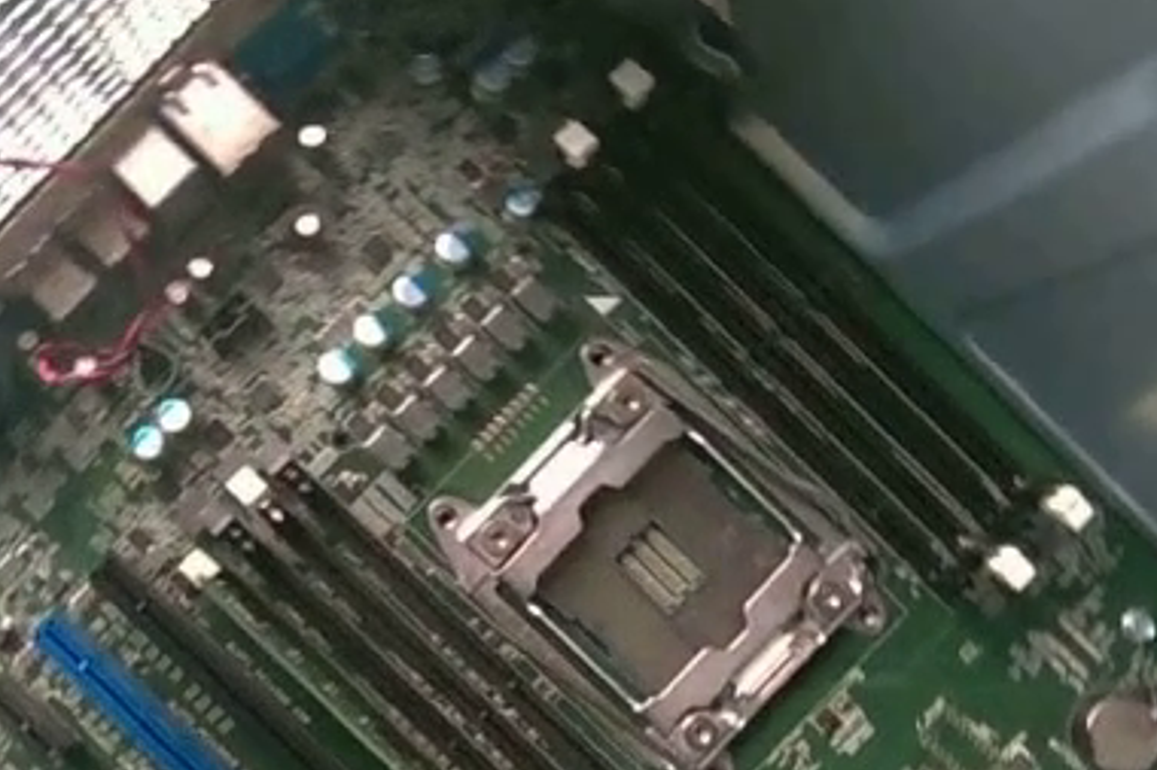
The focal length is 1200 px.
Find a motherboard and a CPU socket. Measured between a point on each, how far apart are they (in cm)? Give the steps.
Motherboard: at (500, 540), depth ≈ 29.6 cm
CPU socket: at (662, 567), depth ≈ 30.2 cm
Difference across the image ≈ 4.1 cm
Depth difference = 30.2 − 29.6 = 0.6 cm
Total distance = √(difference across the image² + depth difference²) = √(4.1² + 0.6²) = 4.1 cm
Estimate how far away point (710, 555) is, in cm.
30.0
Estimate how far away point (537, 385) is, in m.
0.302
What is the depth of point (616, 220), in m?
0.302
